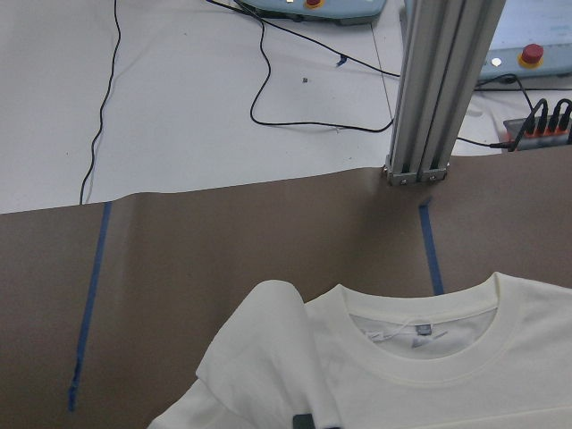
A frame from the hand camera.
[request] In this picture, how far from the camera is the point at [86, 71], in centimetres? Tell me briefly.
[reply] The distance between the lens and the point at [86, 71] is 82.1 cm.
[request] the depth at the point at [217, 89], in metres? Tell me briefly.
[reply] The depth of the point at [217, 89] is 0.746 m.
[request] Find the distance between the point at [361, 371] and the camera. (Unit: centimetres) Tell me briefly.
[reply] The distance between the lens and the point at [361, 371] is 41.0 cm.
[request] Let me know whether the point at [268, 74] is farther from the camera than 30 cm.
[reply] Yes
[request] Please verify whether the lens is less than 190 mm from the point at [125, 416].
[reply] No
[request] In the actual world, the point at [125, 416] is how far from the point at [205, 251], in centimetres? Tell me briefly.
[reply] The distance separating the point at [125, 416] and the point at [205, 251] is roughly 19.1 cm.
